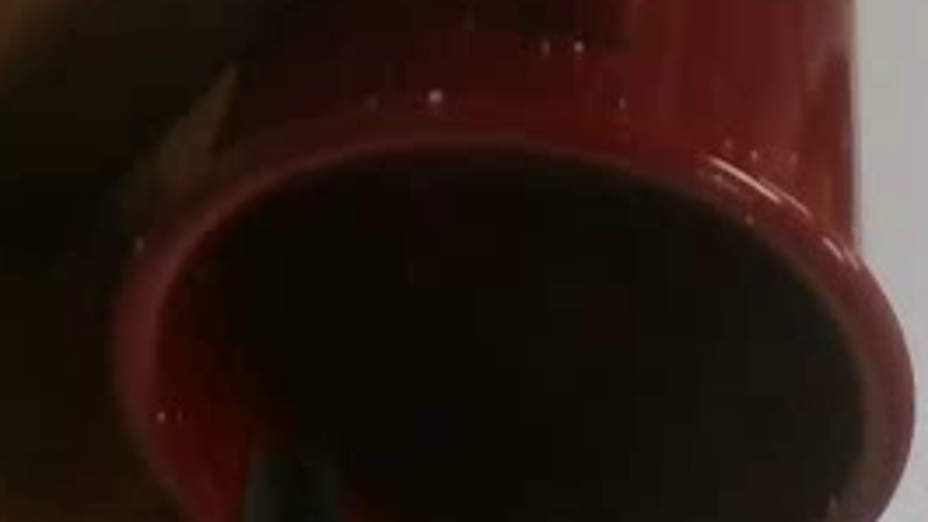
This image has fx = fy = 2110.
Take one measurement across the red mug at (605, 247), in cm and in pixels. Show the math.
True size ≈ 9.1 cm
Opposite edges: (339, 5), (888, 505)
Size in pixels = sqrt((888 - 339)^2 + (505 - 5)^2) = 743 px
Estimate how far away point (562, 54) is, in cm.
24.0
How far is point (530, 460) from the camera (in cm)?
30.7
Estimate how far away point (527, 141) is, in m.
0.23
